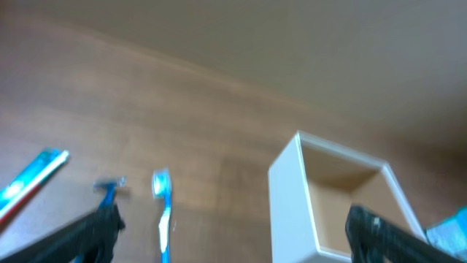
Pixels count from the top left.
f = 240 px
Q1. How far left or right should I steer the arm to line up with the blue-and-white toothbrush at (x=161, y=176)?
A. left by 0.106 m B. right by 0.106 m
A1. A. left by 0.106 m

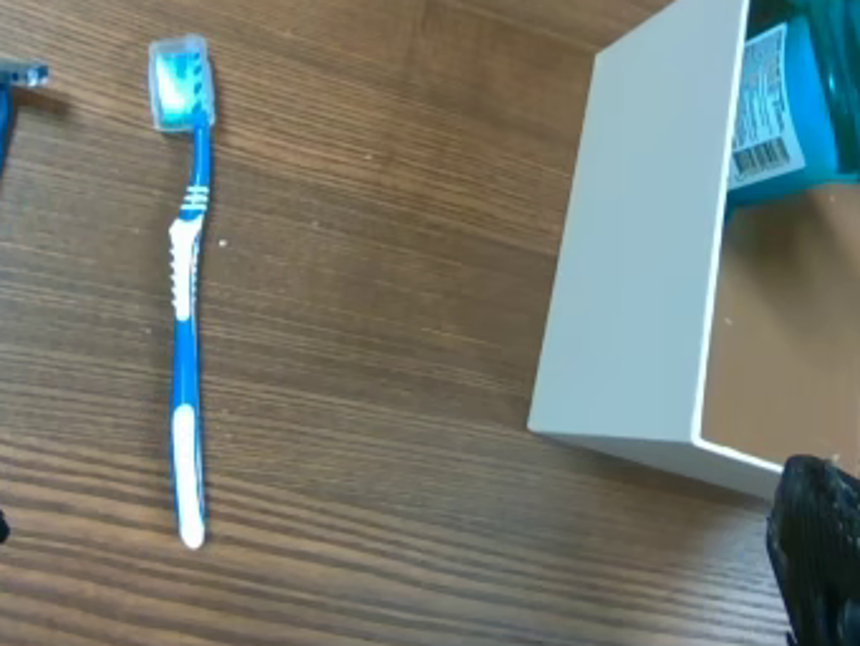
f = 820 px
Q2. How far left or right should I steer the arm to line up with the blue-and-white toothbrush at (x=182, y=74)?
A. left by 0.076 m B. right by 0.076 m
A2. A. left by 0.076 m

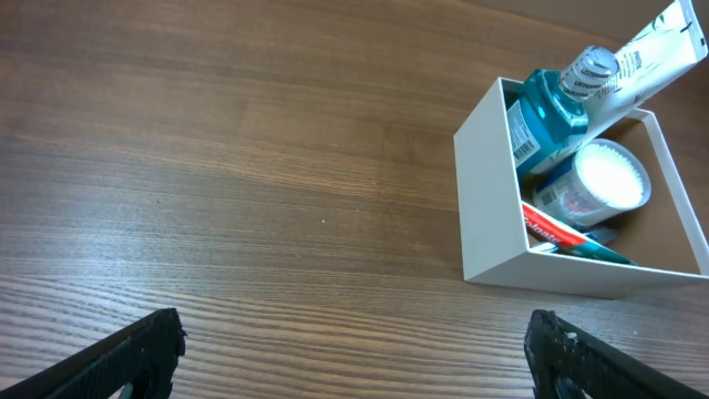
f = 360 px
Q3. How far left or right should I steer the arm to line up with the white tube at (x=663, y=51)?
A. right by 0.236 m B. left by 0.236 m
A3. A. right by 0.236 m

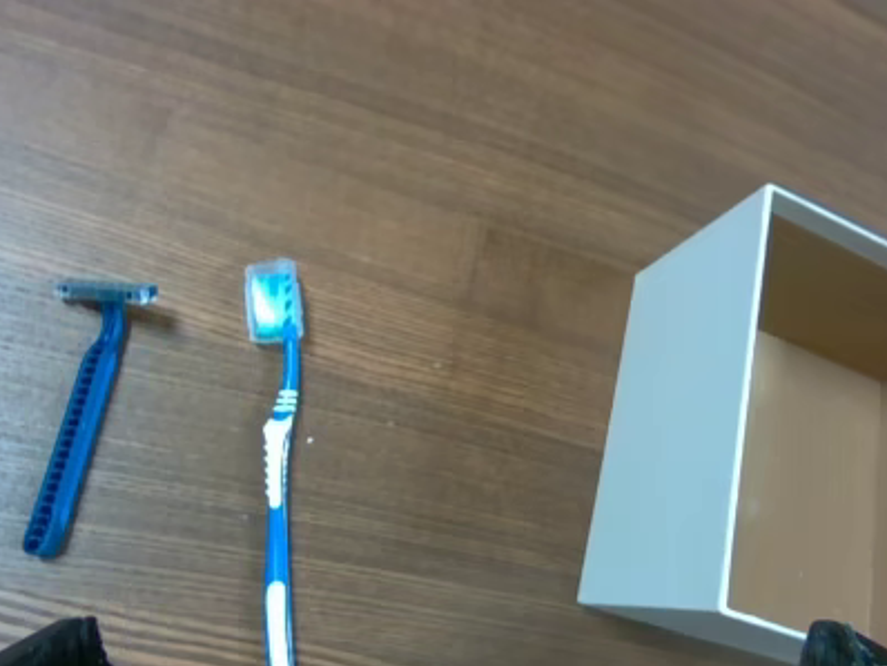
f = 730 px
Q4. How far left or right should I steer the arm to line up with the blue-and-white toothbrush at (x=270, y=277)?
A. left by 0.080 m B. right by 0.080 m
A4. A. left by 0.080 m

